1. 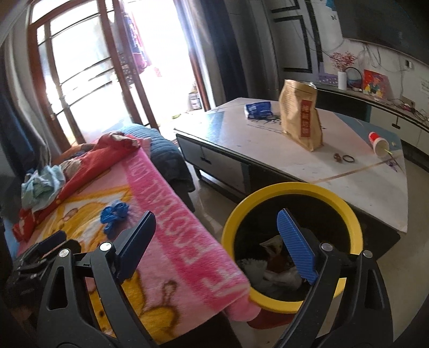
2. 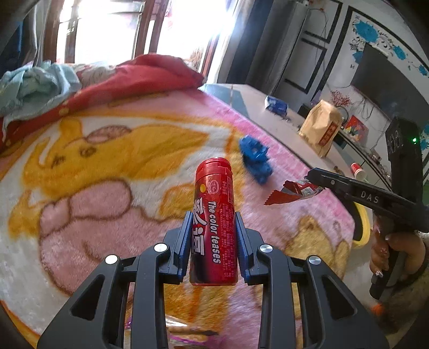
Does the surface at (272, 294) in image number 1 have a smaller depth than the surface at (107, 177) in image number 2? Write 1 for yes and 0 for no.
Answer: 0
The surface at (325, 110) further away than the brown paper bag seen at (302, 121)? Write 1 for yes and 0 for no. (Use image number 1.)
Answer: 1
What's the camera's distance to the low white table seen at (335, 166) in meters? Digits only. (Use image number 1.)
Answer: 0.458
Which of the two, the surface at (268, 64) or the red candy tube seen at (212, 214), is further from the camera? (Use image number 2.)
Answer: surface at (268, 64)
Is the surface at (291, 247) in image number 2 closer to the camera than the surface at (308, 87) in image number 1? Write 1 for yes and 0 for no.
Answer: 1
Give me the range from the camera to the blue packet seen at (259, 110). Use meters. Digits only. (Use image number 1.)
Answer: 0.888
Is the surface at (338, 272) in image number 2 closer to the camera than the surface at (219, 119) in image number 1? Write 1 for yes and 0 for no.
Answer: 1
